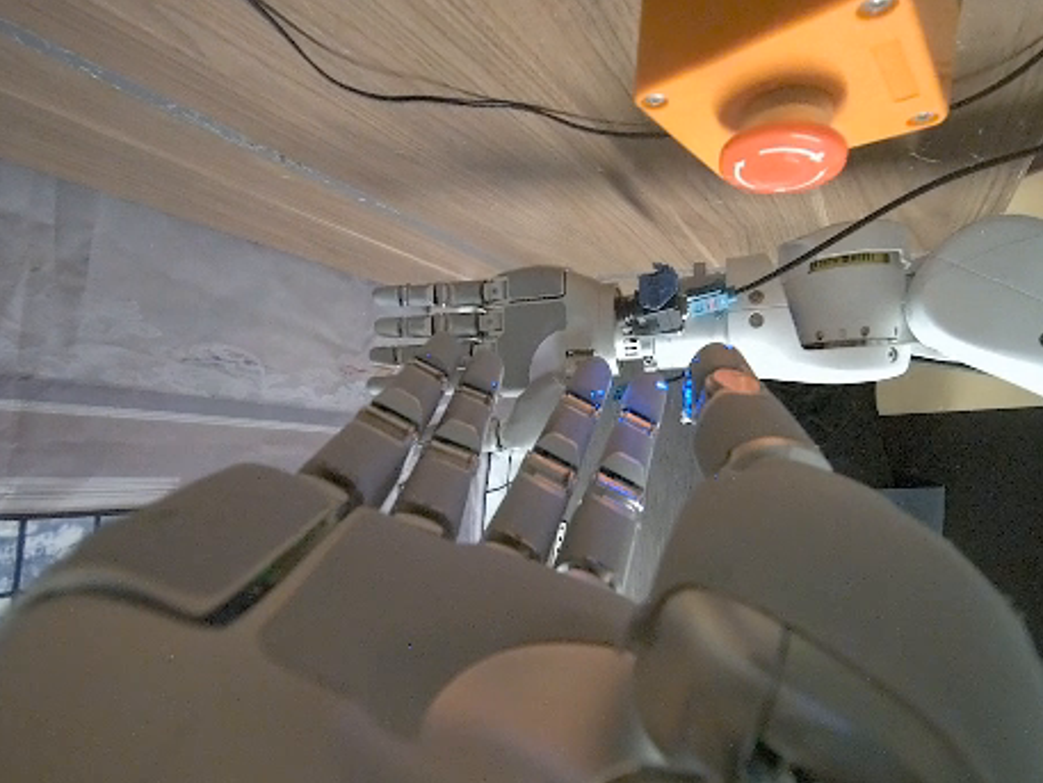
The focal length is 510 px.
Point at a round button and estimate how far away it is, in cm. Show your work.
Location: (779, 156)
Opposite edges: (783, 124), (783, 190)
Span in the image = 190 - 124 = 66 px
Real span ≈ 2.2 cm
Depth = focal length * real span / span in the image = 510 * 2.2 / 66 = 17.0 cm
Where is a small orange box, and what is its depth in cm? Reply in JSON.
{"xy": [763, 67], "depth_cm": 15.4}
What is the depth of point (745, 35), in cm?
14.9
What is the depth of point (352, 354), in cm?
76.8
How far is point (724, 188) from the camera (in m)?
0.376
